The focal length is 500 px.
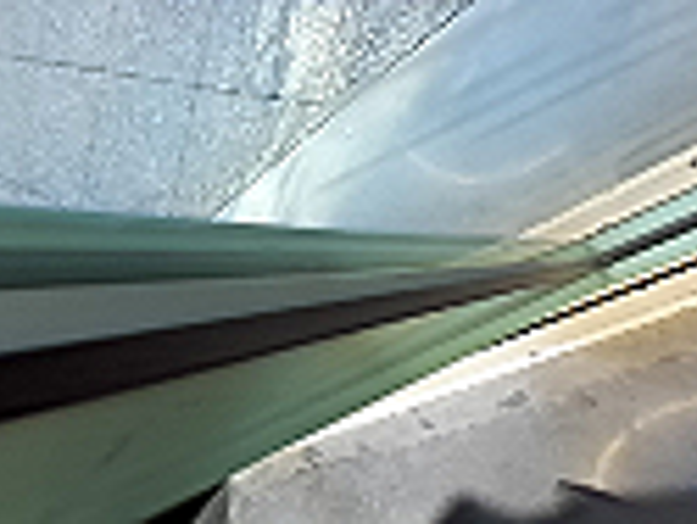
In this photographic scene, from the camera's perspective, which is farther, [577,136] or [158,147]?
[158,147]

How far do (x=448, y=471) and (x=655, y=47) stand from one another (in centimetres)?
89.2

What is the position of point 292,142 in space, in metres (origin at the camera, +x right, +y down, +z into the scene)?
(-0.142, -0.304, 1.269)

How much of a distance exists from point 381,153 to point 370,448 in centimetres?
68.9

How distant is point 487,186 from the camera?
1048 millimetres

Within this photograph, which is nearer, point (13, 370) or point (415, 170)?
point (13, 370)

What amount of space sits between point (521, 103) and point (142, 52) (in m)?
0.918

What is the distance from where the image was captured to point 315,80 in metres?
1.235

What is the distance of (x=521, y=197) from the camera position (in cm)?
101.5

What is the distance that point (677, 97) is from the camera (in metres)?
0.879

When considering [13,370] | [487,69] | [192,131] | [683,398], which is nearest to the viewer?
[13,370]

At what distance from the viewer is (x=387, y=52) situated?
1.143m

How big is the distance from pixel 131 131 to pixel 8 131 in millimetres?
592

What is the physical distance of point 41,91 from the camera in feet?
4.855

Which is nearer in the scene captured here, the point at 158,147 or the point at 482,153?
the point at 482,153

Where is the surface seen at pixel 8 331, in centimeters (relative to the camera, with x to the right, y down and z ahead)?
(-10.2, 2.1, 14.6)

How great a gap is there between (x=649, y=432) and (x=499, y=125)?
0.622 meters

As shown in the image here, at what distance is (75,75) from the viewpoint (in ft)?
4.564

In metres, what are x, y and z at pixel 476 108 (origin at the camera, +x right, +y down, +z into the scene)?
(0.263, -0.317, 1.054)

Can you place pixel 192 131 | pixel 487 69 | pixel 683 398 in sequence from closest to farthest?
pixel 683 398 → pixel 487 69 → pixel 192 131

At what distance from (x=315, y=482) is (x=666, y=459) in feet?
2.505

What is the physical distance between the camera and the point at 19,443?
5.79 inches

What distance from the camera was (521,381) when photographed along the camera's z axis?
39.14 inches
